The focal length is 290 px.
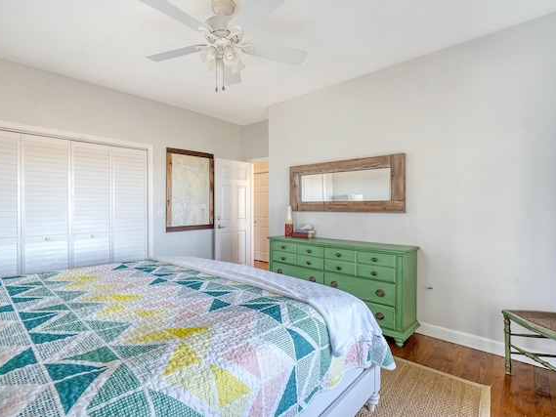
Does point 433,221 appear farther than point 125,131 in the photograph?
No

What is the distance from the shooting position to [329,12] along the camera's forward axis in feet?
6.87

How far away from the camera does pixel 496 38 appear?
2389 millimetres

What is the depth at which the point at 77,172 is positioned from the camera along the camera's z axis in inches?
124

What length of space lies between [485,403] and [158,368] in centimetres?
201

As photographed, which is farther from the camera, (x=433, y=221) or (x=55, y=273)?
(x=433, y=221)

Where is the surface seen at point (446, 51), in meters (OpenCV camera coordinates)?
(1.48, -1.39, 2.61)

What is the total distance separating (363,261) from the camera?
2.69 metres

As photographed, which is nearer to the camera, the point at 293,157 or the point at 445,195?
the point at 445,195

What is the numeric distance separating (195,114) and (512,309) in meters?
4.18

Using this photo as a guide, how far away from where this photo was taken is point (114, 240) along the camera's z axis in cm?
342

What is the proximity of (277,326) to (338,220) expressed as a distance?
2.29 metres

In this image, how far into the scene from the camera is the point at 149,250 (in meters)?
3.72

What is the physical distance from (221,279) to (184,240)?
2.41m

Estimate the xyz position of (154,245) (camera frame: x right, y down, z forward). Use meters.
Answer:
(-1.62, 0.49, 3.77)

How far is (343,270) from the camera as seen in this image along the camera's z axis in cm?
282

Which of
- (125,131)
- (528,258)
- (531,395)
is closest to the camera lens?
(531,395)

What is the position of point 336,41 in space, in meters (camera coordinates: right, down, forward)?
(0.49, -1.40, 2.45)

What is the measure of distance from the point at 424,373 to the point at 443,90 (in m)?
2.34

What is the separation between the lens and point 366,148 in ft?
10.2

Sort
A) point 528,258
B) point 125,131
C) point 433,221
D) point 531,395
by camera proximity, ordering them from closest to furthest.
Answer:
1. point 531,395
2. point 528,258
3. point 433,221
4. point 125,131

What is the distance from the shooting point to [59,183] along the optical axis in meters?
3.01

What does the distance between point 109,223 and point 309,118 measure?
2710 mm
